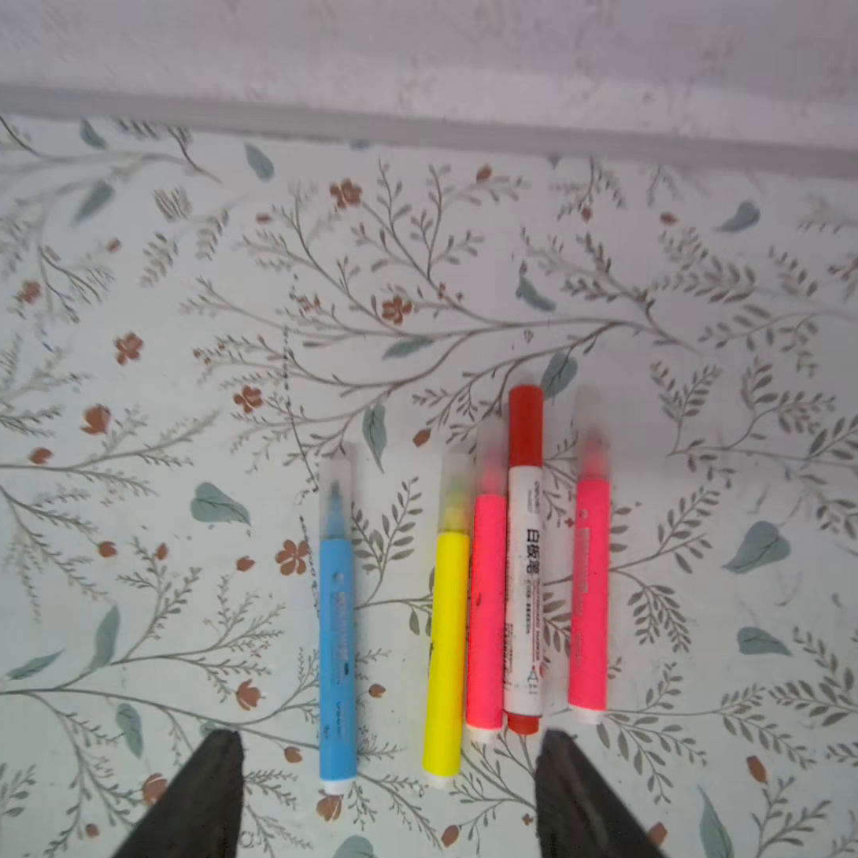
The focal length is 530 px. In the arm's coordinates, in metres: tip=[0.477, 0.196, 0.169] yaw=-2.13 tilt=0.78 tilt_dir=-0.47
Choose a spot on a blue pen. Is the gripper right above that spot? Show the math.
Blue pen: pixel (338, 638)
Going straight down, the gripper lands at: (411, 686)
Gap right in the image ≈ -0.031 m
Gap up in the image ≈ 0.019 m
Image right, in the arm's axes = (cos(yaw), sin(yaw)) = (cos(-2.13), sin(-2.13)) = (-0.531, -0.848)
Image up, in the arm's axes = (-sin(yaw), cos(yaw)) = (0.848, -0.531)
Move = gap right · image right + gap up · image up = -0.031 · (-0.531, -0.848) + 0.019 · (0.848, -0.531) = (0.033, 0.016) m
New position = tip + move = (0.477, 0.196) + (0.033, 0.016) = (0.510, 0.212) m
Length of the move = √(0.033² + 0.016²) = 0.037 m
Lined up (within 0.02 m)? 0.037 ≥ 0.02, so no
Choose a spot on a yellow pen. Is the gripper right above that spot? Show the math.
Yellow pen: pixel (446, 646)
Going straight down, the gripper lands at: (411, 686)
Gap right in the image ≈ 0.017 m
Gap up in the image ≈ 0.016 m
Image right, in the arm's axes = (cos(yaw), sin(yaw)) = (cos(-2.13), sin(-2.13)) = (-0.531, -0.848)
Image up, in the arm's axes = (-sin(yaw), cos(yaw)) = (0.848, -0.531)
Move = gap right · image right + gap up · image up = 0.017 · (-0.531, -0.848) + 0.016 · (0.848, -0.531) = (0.005, -0.023) m
New position = tip + move = (0.477, 0.196) + (0.005, -0.023) = (0.482, 0.173) m
Length of the move = √(0.005² + (-0.023)²) = 0.024 m
Lined up (within 0.02 m)? 0.024 ≥ 0.02, so no
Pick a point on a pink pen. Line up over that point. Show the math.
Pink pen: pixel (486, 604)
Going straight down, the gripper lands at: (411, 686)
Gap right in the image ≈ 0.034 m
Gap up in the image ≈ 0.033 m
Image right, in the arm's axes = (cos(yaw), sin(yaw)) = (cos(-2.13), sin(-2.13)) = (-0.531, -0.848)
Image up, in the arm's axes = (-sin(yaw), cos(yaw)) = (0.848, -0.531)
Move = gap right · image right + gap up · image up = 0.034 · (-0.531, -0.848) + 0.033 · (0.848, -0.531) = (0.010, -0.046) m
New position = tip + move = (0.477, 0.196) + (0.010, -0.046) = (0.487, 0.150) m
Length of the move = √(0.010² + (-0.046)²) = 0.047 m
Lined up to begin with (within 0.02 m)? 0.047 ≥ 0.02, so no
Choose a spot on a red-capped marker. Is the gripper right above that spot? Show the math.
Red-capped marker: pixel (525, 573)
Going straight down, the gripper lands at: (411, 686)
Gap right in the image ≈ 0.051 m
Gap up in the image ≈ 0.045 m
Image right, in the arm's axes = (cos(yaw), sin(yaw)) = (cos(-2.13), sin(-2.13)) = (-0.531, -0.848)
Image up, in the arm's axes = (-sin(yaw), cos(yaw)) = (0.848, -0.531)
Move = gap right · image right + gap up · image up = 0.051 · (-0.531, -0.848) + 0.045 · (0.848, -0.531) = (0.011, -0.067) m
New position = tip + move = (0.477, 0.196) + (0.011, -0.067) = (0.488, 0.129) m
Length of the move = √(0.011² + (-0.067)²) = 0.068 m
Lined up (within 0.02 m)? 0.068 ≥ 0.02, so no
